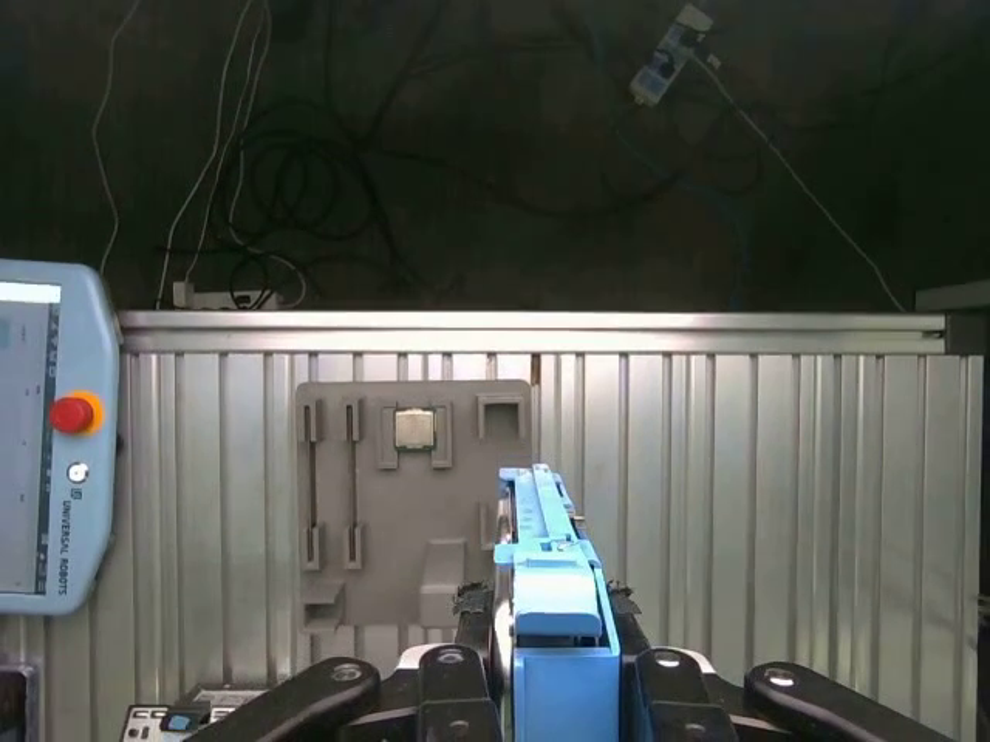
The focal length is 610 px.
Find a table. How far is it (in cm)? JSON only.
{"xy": [774, 510], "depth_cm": 56.1}
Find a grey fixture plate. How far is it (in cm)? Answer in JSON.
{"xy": [410, 495], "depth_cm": 54.0}
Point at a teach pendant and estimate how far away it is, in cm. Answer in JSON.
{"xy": [48, 449], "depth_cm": 50.6}
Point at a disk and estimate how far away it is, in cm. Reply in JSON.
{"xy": [542, 541], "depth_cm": 15.8}
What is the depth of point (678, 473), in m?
0.558
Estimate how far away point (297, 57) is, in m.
1.358
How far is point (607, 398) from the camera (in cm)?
55.5
